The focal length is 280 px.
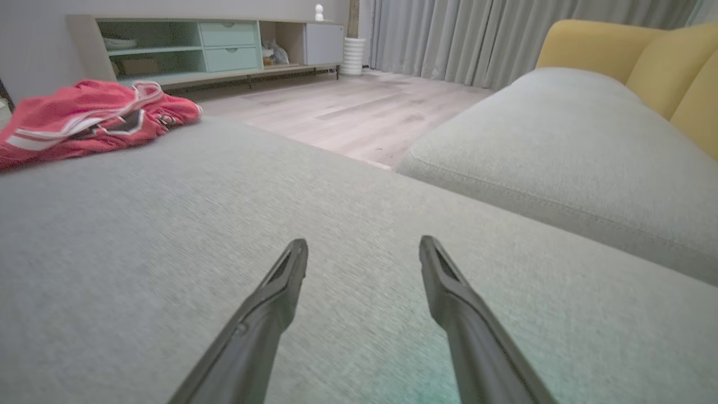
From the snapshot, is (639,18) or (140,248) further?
(639,18)

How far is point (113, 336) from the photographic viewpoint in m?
0.122

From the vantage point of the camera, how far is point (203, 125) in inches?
15.15

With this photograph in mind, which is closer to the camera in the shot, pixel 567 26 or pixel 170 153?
pixel 170 153

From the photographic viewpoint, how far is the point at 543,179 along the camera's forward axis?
379 mm

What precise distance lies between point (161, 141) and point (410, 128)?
1557mm

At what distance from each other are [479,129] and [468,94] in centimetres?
258.1

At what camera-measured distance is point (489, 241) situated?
196 mm

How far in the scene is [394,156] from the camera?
1.312 meters

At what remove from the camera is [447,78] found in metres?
3.267

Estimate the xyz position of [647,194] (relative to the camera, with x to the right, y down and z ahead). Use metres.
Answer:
(0.372, -0.039, 0.344)

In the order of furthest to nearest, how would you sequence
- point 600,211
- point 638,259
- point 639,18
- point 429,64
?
point 429,64 → point 639,18 → point 600,211 → point 638,259

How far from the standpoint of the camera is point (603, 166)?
390mm

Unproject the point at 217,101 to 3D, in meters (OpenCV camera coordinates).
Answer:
(-0.995, -0.865, 1.923)

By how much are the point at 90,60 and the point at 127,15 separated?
0.331m

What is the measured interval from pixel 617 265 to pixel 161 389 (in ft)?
0.904

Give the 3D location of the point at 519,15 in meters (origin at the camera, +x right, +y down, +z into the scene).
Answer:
(1.584, -2.076, 2.661)

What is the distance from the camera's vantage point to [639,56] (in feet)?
5.622

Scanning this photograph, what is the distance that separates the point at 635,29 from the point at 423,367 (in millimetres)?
2784

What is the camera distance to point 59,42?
1.419 metres

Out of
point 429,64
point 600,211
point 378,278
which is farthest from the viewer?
point 429,64

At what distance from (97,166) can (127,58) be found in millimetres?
2068

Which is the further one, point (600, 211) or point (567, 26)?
point (567, 26)
